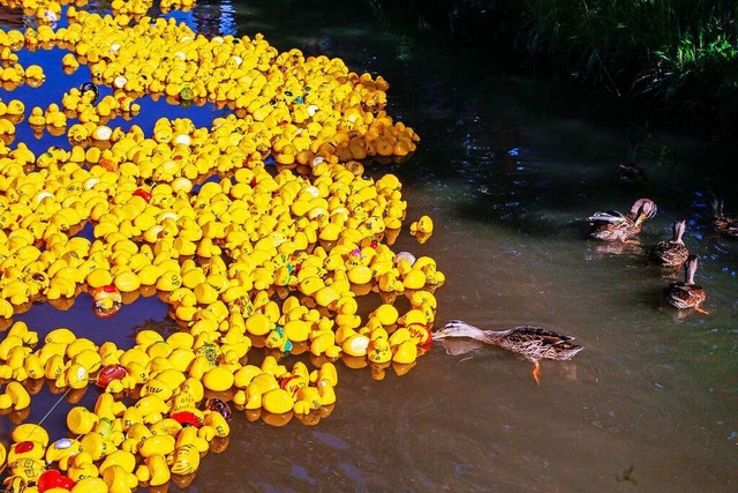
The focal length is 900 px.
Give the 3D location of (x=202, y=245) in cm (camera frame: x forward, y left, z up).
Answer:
(648, 121, 1)

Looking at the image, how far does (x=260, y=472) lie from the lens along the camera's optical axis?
4516mm

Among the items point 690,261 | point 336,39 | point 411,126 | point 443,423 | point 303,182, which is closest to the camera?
point 443,423

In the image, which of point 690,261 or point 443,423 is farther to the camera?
point 690,261

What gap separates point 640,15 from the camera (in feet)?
32.3

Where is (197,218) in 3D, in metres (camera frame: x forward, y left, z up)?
(6.78, 1.30, 0.21)

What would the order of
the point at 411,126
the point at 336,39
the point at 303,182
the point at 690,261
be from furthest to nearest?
1. the point at 336,39
2. the point at 411,126
3. the point at 303,182
4. the point at 690,261

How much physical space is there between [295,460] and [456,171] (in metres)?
4.19

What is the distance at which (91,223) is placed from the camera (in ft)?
22.7

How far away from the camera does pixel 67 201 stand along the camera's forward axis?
6.89 metres

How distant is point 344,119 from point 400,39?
12.7ft

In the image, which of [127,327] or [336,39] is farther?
[336,39]

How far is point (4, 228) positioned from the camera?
6.54 m

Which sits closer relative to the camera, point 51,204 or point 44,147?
point 51,204

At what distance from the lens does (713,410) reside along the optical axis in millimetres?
5066

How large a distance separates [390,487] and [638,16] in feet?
23.3

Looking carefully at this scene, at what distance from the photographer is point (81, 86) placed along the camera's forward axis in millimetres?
9992

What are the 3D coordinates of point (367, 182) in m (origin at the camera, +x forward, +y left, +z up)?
(7.42, 0.01, 0.53)

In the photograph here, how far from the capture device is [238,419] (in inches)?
193

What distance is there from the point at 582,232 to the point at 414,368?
7.79 feet

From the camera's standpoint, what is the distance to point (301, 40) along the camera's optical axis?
1218 cm

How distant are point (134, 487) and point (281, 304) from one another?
1.98m

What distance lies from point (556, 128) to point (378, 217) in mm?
3158
